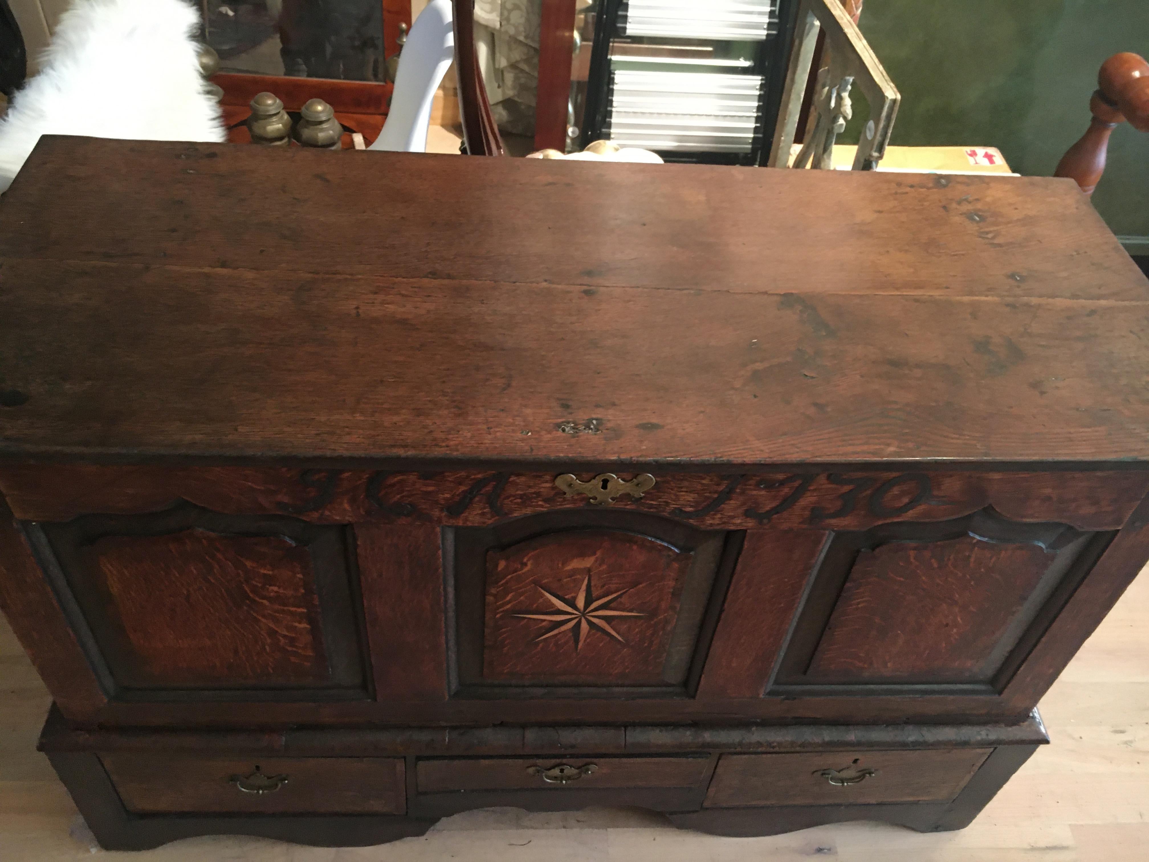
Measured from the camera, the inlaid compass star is 1.6 m away.
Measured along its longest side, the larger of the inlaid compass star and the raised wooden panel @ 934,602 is the raised wooden panel.
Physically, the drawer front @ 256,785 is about 0.4 m in length.
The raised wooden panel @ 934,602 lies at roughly 1.6 m from the camera.
